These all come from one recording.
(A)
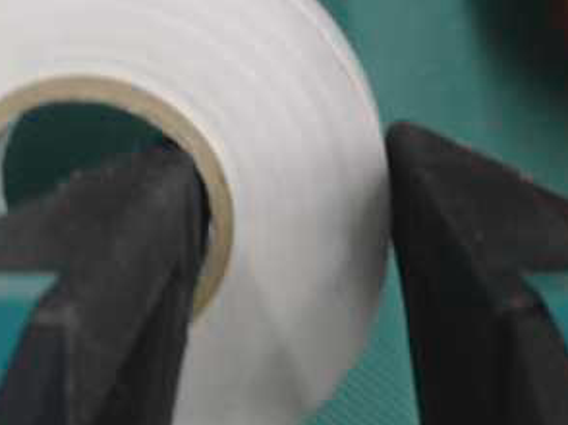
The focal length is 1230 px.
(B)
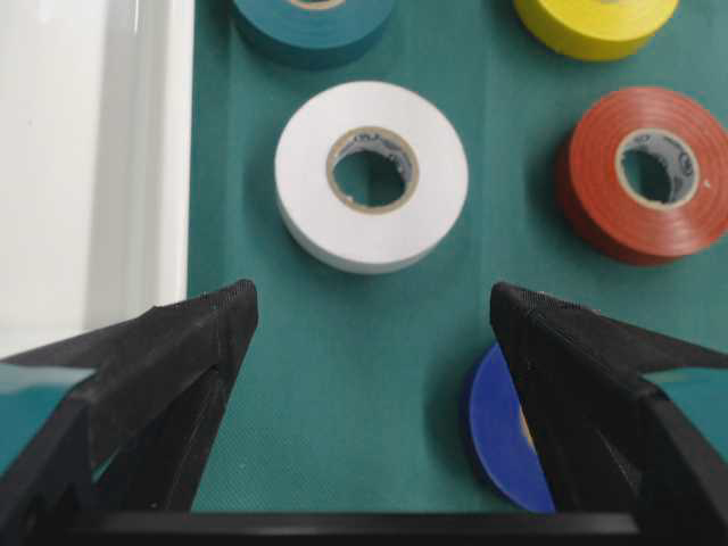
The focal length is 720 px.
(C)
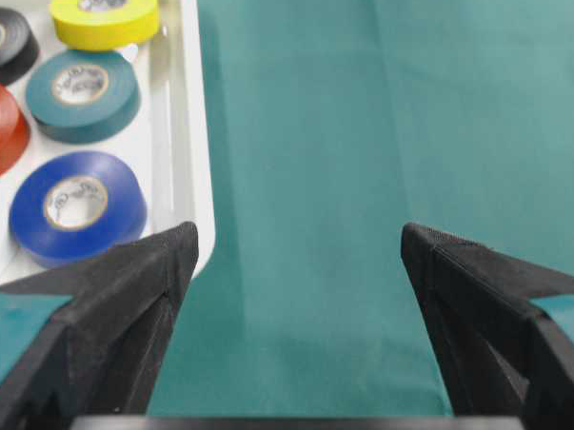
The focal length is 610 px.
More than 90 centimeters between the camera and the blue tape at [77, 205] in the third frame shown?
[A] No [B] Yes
A
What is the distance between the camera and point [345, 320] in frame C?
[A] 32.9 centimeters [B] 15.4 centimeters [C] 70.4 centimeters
A
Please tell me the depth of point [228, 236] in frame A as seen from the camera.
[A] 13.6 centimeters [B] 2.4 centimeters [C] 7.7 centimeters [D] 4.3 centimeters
A
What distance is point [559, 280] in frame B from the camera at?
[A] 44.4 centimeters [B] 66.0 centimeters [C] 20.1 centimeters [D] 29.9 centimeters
D
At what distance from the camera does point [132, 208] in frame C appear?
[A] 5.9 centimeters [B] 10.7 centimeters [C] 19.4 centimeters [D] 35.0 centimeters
D
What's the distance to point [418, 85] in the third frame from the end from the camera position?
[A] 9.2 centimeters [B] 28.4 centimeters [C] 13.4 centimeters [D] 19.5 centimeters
D
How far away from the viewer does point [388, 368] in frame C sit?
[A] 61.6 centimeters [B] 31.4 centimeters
B
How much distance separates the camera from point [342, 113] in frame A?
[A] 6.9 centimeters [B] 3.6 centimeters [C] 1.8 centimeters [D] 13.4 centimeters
D
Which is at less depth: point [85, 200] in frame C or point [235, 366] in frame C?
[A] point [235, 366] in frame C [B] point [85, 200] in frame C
A
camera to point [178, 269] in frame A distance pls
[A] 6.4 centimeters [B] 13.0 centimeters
B
